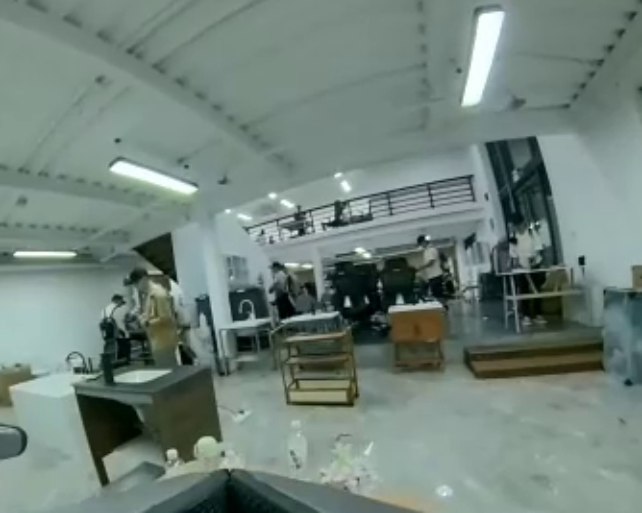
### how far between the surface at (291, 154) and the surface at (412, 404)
around 321 cm

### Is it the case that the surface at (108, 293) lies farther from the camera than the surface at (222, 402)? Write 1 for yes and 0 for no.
1

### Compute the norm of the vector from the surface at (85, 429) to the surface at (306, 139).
around 365 cm

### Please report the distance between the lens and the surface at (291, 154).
around 387 cm

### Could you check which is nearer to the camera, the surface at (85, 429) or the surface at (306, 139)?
the surface at (85, 429)

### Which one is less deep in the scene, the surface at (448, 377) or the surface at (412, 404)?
the surface at (412, 404)

